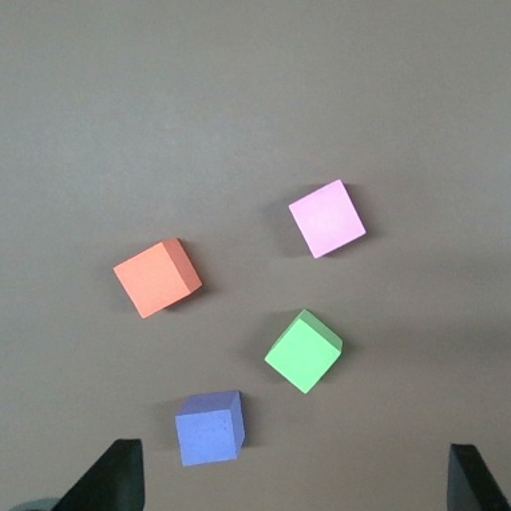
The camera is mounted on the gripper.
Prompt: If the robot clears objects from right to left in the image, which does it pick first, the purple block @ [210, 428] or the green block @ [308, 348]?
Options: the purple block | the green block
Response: the green block

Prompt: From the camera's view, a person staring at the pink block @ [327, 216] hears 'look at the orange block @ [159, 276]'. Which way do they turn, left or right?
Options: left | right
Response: left

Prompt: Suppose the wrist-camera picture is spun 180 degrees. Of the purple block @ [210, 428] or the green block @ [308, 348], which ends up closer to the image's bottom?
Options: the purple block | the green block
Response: the green block

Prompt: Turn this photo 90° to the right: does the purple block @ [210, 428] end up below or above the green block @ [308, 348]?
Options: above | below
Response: above

